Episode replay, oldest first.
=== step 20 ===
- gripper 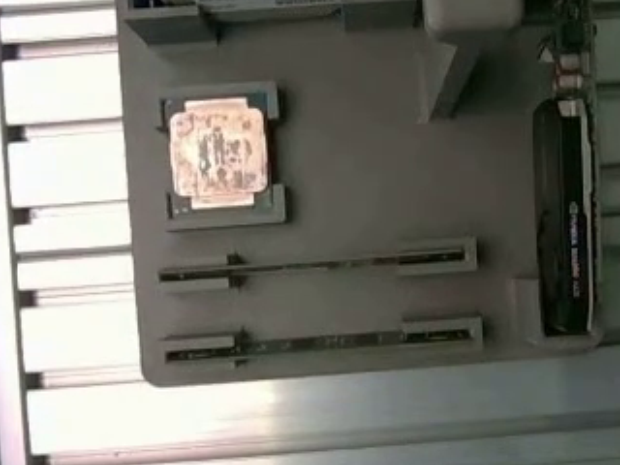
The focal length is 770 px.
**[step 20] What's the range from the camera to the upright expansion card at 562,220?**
The camera sees the upright expansion card at 562,220 at a depth of 284 millimeters.

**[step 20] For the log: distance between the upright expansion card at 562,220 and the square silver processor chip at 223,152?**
Taking depth into account, the upright expansion card at 562,220 and the square silver processor chip at 223,152 are 156 millimeters apart.

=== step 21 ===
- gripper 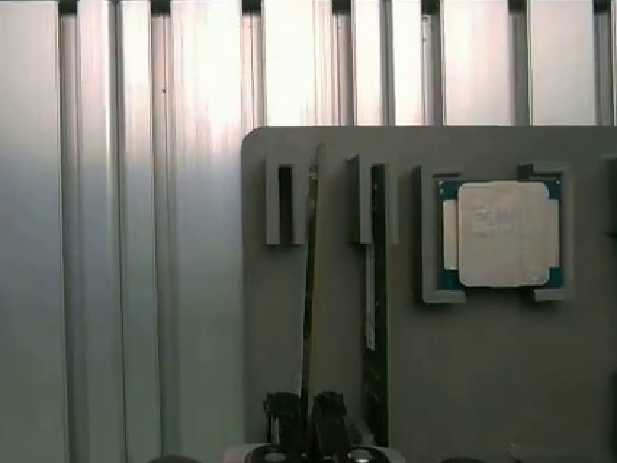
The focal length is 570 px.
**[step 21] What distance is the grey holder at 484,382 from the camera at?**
The estimated depth of the grey holder at 484,382 from the camera is 253 millimeters.

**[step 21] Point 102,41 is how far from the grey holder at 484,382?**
The direct distance between the grey holder at 484,382 and point 102,41 works out to 223 millimeters.

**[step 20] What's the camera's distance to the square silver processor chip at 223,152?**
In camera coordinates, the square silver processor chip at 223,152 has a depth of 355 millimeters.

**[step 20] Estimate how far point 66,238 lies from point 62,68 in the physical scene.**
The straight-line distance between point 62,68 and point 66,238 is 83 millimeters.

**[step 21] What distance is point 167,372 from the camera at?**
Point 167,372 lies at roughly 244 millimeters from the camera.

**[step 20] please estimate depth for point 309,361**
The range from the camera to point 309,361 is 363 millimeters.

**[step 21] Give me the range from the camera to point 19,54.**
The range from the camera to point 19,54 is 238 millimeters.

